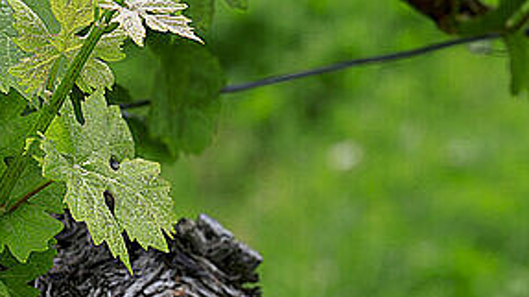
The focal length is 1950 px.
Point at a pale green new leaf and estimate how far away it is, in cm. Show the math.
Position in the image: (113, 174)
Edge pixels: (65, 107), (155, 248)
Size in pixels = sqrt((155 - 65)^2 + (248 - 107)^2) = 167 px
Real size ≈ 7.4 cm
Depth = focal length * real size / size in pixels = 1950 * 7.4 / 167 = 86.4 cm
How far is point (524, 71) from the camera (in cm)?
125.6
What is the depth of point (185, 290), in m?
1.089
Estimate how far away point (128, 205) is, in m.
0.861
